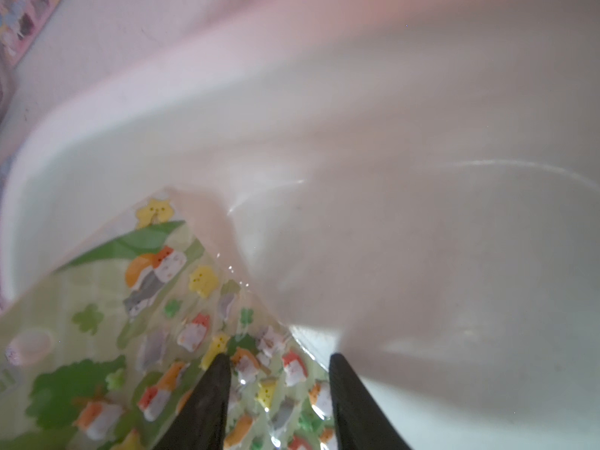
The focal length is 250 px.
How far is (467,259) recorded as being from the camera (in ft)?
0.283

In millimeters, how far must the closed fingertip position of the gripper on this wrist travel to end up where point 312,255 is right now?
42

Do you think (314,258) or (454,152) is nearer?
(454,152)

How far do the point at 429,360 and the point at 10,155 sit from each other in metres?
0.268

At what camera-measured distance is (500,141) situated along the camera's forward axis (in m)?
0.078

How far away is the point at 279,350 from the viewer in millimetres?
104

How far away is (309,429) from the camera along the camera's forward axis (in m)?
0.100

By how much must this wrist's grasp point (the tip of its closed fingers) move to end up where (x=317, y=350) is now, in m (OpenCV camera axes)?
(0.015, 0.000, 0.015)

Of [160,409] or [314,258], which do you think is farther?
[314,258]

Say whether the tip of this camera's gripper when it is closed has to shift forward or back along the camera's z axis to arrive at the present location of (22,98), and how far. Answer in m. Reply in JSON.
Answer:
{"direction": "forward", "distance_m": 0.044}

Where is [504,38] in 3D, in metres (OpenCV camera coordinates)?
(0.055, -0.047, 0.073)

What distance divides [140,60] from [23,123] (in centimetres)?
10.9

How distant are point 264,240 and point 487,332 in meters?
0.084

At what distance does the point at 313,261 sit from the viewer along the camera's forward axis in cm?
10.3

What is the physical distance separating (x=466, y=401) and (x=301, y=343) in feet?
0.203

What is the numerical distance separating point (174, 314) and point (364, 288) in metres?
0.070

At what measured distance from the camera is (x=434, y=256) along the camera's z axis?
0.292 ft

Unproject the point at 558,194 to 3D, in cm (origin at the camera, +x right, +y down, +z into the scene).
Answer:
(7.1, -0.8, 7.7)

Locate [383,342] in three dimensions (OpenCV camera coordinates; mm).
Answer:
(31, 42, 100)

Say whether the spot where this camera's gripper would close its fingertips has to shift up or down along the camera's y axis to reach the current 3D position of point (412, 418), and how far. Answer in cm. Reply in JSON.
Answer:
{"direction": "down", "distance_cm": 2.0}

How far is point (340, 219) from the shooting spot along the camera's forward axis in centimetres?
9.6

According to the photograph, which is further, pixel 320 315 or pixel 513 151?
pixel 320 315

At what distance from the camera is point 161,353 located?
80mm

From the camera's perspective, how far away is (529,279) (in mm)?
83

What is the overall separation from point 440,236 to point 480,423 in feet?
0.214
